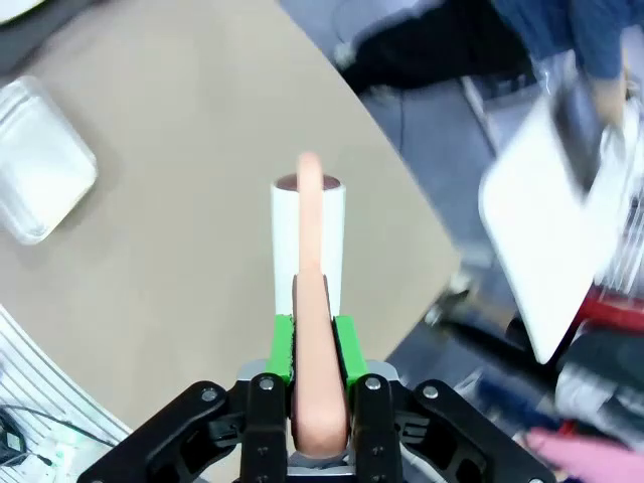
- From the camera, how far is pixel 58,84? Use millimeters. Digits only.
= 357
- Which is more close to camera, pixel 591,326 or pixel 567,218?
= pixel 567,218
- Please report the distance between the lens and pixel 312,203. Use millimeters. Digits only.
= 180
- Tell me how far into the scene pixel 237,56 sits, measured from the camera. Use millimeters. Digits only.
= 458
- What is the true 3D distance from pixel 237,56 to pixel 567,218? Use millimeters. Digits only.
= 907
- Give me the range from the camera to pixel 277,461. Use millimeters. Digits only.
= 75
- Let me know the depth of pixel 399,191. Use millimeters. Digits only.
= 588
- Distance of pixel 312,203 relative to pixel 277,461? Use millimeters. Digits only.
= 127
